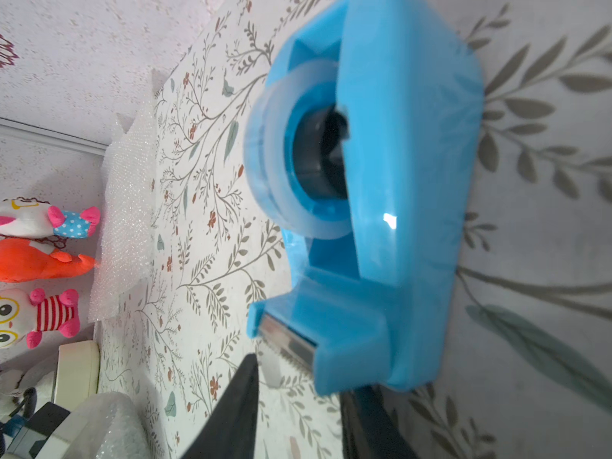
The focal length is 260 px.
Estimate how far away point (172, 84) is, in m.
0.336
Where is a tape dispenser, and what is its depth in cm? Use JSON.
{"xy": [403, 179], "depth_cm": 5.5}
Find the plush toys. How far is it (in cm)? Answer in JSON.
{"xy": [25, 258], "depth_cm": 60.5}
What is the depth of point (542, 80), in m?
0.067
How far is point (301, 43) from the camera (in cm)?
7.7
